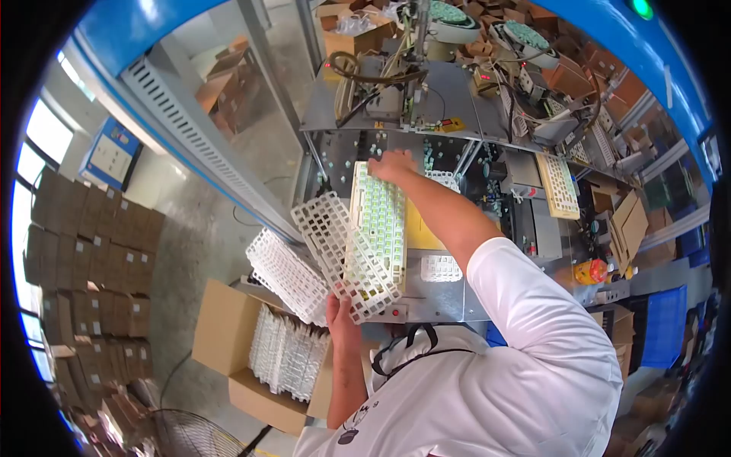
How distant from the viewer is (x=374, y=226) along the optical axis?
22.55 inches

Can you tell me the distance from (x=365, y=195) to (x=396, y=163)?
4.84 inches

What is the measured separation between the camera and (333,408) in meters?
0.380

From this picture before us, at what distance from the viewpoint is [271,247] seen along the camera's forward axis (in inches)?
29.42

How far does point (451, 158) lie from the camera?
2.864ft

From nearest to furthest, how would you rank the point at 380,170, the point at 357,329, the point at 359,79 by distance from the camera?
the point at 359,79, the point at 357,329, the point at 380,170

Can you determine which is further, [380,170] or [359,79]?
[380,170]

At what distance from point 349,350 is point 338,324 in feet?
0.191

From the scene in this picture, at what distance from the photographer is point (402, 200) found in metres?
0.581

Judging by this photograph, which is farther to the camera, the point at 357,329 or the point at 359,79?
the point at 357,329

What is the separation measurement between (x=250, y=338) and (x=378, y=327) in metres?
0.718

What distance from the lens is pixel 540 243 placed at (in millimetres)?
675

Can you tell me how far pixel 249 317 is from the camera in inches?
34.53

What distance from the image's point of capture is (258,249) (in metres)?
0.747

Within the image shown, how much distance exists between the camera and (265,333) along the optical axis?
2.789ft

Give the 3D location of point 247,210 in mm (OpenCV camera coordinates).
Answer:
(-272, -49, 467)

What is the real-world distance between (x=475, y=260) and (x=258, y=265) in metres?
0.696

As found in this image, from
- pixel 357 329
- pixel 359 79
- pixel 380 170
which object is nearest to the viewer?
pixel 359 79

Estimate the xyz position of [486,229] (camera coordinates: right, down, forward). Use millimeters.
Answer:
(170, -5, 316)

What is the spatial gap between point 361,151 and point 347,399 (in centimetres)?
82.2

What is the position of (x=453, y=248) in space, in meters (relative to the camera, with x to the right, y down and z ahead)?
(0.129, 0.025, 0.350)

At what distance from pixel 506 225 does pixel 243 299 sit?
42.80 inches
